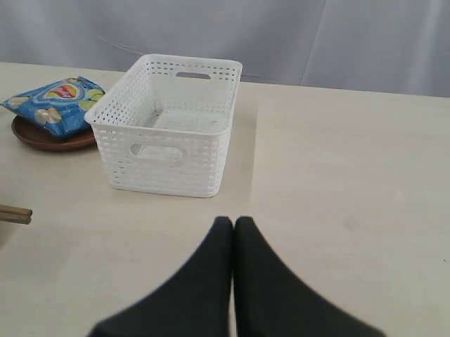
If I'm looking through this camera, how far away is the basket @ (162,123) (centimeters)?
52.6 centimeters, roughly.
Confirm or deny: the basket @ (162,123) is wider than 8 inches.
No.
